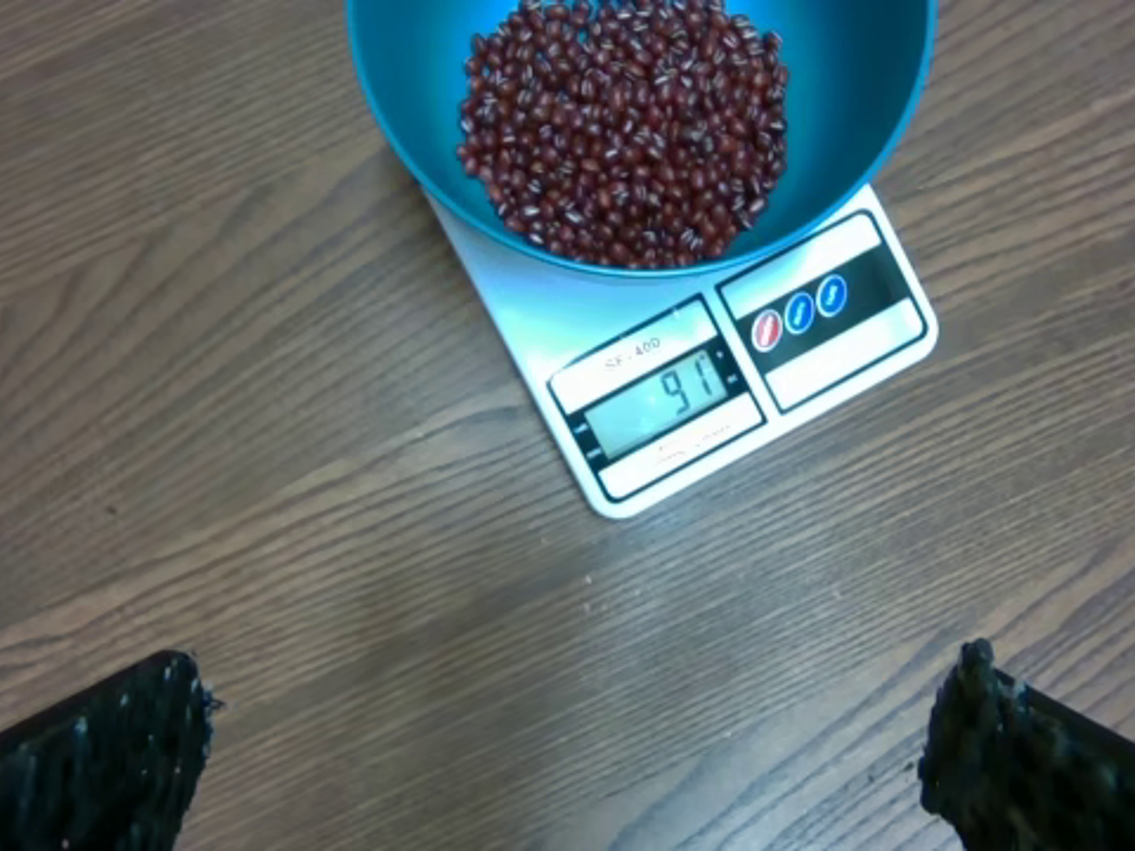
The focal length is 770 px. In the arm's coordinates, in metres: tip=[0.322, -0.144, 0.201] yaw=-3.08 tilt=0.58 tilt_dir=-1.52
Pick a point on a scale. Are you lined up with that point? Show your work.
Scale: pixel (746, 381)
Where the gripper would land: (574, 578)
Offset right in the image: about 0.064 m
Offset up in the image: about 0.075 m
Image right, in the arm's axes = (cos(yaw), sin(yaw)) = (cos(-3.08), sin(-3.08)) = (-0.998, -0.062)
Image up, in the arm's axes = (-sin(yaw), cos(yaw)) = (0.062, -0.998)
Move = offset right * image right + offset up * image up = 0.064 * (-0.998, -0.062) + 0.075 * (0.062, -0.998) = (-0.059, -0.079) m
New position = tip + move = (0.322, -0.144) + (-0.059, -0.079) = (0.263, -0.223) m
Distance to move = sqrt((-0.059)^2 + (-0.079)^2) = 0.099 m
Lined up (within 0.02 m)? 0.099 >= 0.02, so no
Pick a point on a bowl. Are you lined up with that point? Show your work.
Bowl: pixel (864, 98)
Where the gripper would land: (574, 578)
Offset right in the image: about 0.092 m
Offset up in the image: about 0.159 m
Image right, in the arm's axes = (cos(yaw), sin(yaw)) = (cos(-3.08), sin(-3.08)) = (-0.998, -0.062)
Image up, in the arm's axes = (-sin(yaw), cos(yaw)) = (0.062, -0.998)
Move = offset right * image right + offset up * image up = 0.092 * (-0.998, -0.062) + 0.159 * (0.062, -0.998) = (-0.082, -0.164) m
New position = tip + move = (0.322, -0.144) + (-0.082, -0.164) = (0.240, -0.308) m
Distance to move = sqrt((-0.082)^2 + (-0.164)^2) = 0.183 m
Lined up (within 0.02 m)? 0.183 >= 0.02, so no
